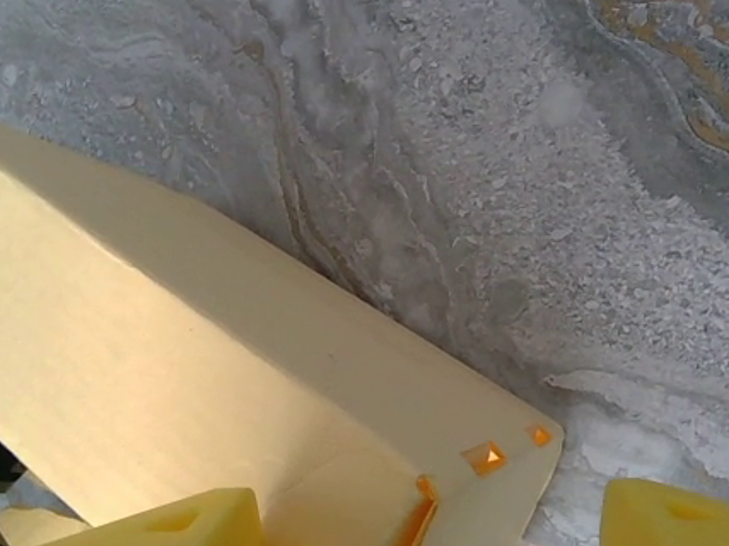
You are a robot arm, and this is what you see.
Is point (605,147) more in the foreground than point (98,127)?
yes
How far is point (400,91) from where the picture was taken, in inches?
7.9 inches
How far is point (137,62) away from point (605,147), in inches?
7.5 inches
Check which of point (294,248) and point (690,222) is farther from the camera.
point (294,248)
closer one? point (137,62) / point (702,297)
point (702,297)
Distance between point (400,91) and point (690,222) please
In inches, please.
3.7 inches
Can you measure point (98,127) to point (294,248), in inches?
4.6 inches
